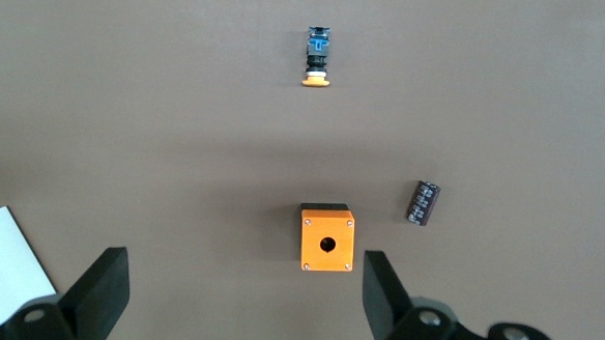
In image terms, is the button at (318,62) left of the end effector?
No
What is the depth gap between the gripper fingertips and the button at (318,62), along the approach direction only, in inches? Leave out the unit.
16.0
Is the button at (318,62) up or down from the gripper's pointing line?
up
